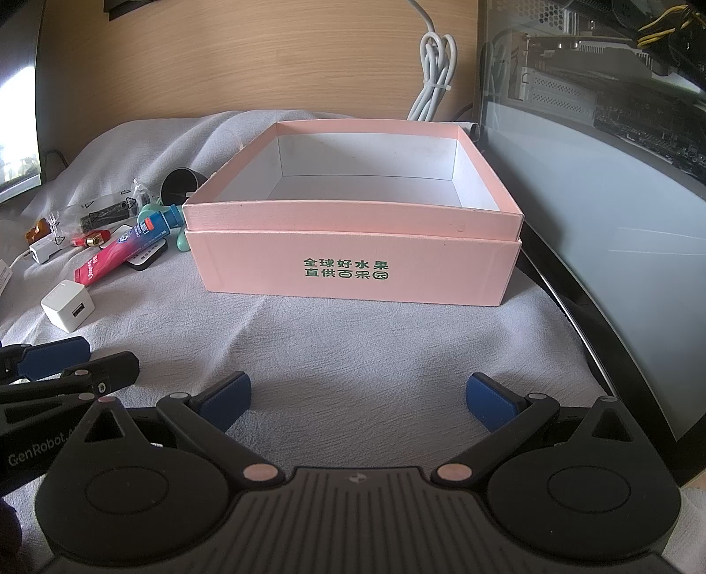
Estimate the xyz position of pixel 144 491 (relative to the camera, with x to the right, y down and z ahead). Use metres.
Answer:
(-0.036, 0.034, 0.041)

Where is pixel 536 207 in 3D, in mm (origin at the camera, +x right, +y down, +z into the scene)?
(137, -65, 216)

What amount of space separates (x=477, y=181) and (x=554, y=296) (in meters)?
0.11

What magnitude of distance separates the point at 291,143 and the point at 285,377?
25.4 centimetres

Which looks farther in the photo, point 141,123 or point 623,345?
point 141,123

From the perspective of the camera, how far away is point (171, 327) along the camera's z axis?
182mm

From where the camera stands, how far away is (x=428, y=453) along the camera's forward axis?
0.409 feet

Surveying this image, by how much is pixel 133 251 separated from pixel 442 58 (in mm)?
353

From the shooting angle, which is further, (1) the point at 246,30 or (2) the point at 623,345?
(1) the point at 246,30

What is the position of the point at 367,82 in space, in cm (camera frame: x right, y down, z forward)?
(1.5, -25.7, 34.3)

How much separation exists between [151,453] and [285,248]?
0.14 metres

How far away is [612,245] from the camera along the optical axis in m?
0.14

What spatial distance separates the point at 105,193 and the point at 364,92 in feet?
1.15

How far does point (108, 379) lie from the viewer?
4.49 inches

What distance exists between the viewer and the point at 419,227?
0.17 m

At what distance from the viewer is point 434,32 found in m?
0.27

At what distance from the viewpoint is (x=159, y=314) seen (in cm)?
19.0

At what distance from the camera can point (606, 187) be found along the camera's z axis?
0.443ft

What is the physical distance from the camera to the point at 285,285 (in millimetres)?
198

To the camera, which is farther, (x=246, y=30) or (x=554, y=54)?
(x=246, y=30)

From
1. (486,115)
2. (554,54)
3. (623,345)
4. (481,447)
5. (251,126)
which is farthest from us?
(251,126)

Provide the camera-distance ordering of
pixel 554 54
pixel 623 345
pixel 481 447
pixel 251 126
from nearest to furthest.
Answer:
1. pixel 481 447
2. pixel 623 345
3. pixel 554 54
4. pixel 251 126

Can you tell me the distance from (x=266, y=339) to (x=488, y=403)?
0.12m
